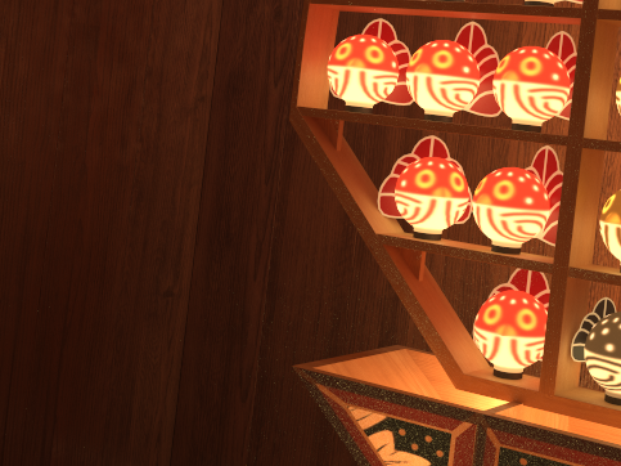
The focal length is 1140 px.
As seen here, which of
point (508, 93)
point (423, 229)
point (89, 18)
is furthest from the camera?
point (89, 18)

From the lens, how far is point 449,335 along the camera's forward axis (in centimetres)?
208

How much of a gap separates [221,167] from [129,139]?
0.30m

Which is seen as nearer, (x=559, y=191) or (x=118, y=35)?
(x=559, y=191)

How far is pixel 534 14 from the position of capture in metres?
1.93

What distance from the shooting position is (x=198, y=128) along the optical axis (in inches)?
126

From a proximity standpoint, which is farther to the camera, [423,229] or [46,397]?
[46,397]

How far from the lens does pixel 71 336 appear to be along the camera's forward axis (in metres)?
2.95

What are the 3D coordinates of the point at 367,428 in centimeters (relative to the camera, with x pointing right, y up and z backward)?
(10, -33, -200)

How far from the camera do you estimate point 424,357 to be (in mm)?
2317

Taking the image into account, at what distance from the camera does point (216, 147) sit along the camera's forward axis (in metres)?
3.20

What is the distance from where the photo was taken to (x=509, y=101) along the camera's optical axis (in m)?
1.96

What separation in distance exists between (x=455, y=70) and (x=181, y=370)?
5.07 ft

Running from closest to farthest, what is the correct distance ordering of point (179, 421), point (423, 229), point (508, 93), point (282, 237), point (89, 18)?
point (508, 93) < point (423, 229) < point (89, 18) < point (282, 237) < point (179, 421)

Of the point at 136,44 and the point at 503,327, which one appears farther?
the point at 136,44

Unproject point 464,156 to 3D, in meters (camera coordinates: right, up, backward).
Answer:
(0.37, 0.18, -2.73)

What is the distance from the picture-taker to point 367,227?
7.05 ft

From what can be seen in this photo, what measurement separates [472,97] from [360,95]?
0.73 feet

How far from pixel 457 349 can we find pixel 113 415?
1.32 metres

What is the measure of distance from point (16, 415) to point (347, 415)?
1128 millimetres

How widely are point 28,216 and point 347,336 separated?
0.82 metres

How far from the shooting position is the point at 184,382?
328 centimetres

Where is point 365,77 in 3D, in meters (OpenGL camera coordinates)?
(0.10, 0.29, -2.15)
